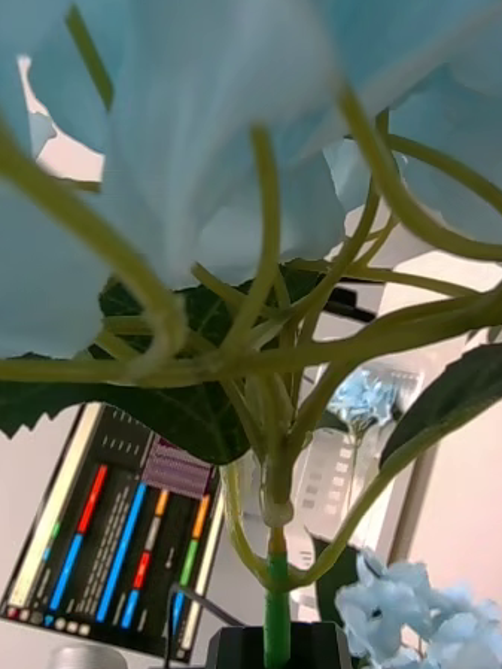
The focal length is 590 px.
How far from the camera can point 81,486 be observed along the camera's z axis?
6.836 feet

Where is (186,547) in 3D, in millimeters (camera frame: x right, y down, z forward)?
(-226, 754, 2053)

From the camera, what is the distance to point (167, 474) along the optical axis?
85.01 inches

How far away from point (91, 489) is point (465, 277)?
1.670 metres

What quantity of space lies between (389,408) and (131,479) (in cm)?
148.0

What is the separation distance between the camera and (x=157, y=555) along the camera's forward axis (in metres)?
2.024

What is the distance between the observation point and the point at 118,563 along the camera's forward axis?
1.988m

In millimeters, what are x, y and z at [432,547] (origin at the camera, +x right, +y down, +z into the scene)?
(217, 255, 686)

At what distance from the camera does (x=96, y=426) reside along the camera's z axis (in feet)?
7.170

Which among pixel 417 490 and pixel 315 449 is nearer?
pixel 417 490

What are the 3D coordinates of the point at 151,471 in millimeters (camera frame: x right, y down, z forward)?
(-367, 506, 2155)

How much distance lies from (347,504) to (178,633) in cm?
124.3

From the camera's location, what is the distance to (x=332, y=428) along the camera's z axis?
0.967 m

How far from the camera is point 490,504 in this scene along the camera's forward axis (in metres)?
0.594

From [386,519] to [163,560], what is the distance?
146.0cm

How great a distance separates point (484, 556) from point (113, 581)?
1.661 meters

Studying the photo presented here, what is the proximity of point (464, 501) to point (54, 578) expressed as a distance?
168.2 centimetres

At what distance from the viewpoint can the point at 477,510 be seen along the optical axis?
0.616 metres

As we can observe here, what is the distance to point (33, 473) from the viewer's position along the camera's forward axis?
87.66 inches
